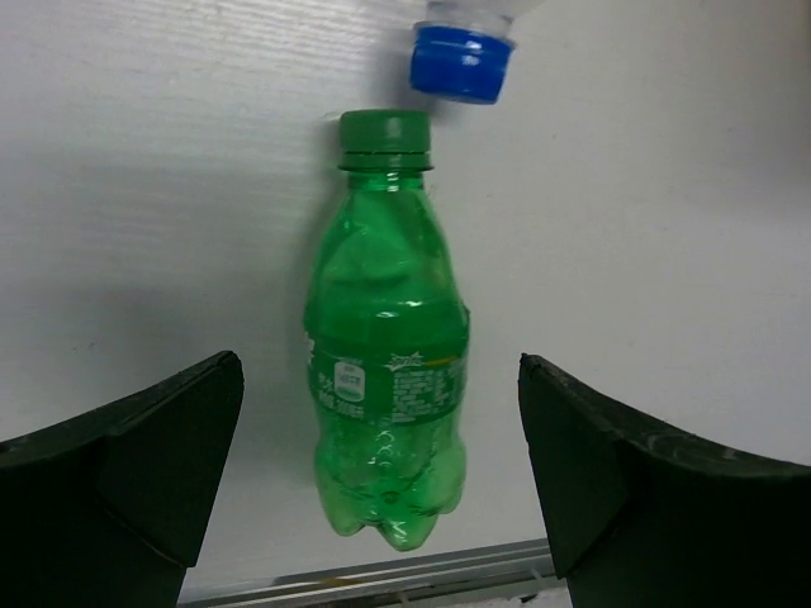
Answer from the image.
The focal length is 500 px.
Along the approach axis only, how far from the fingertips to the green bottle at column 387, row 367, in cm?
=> 0.5
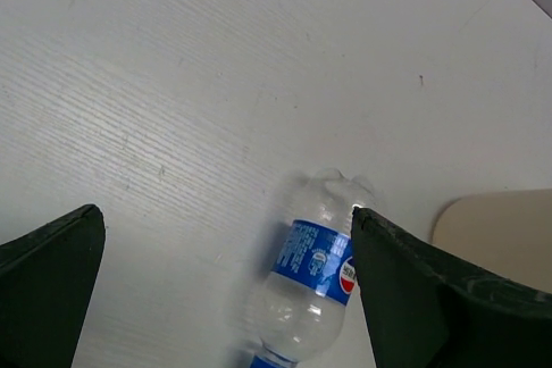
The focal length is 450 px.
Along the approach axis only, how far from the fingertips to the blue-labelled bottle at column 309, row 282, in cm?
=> 4.5
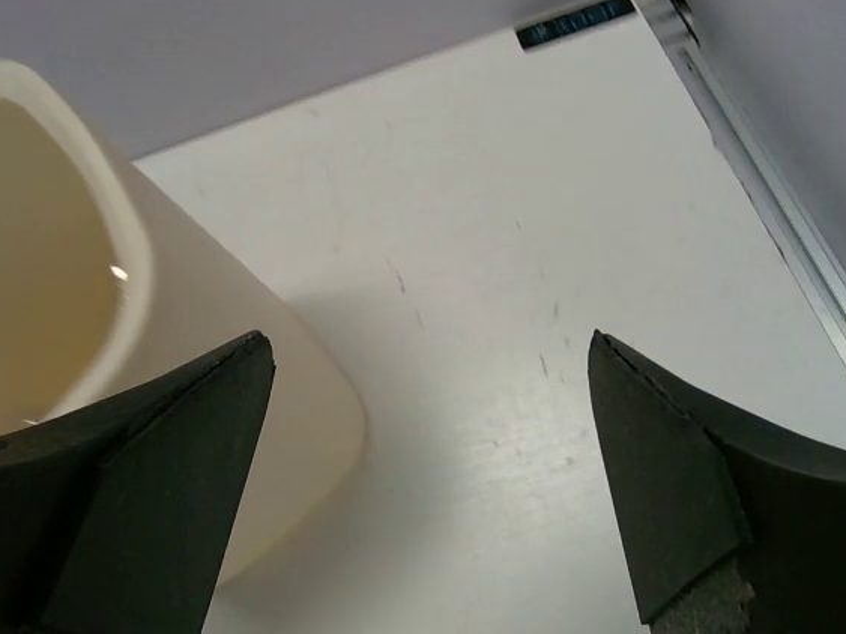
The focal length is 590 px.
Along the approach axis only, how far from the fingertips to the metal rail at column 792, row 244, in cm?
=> 21.8
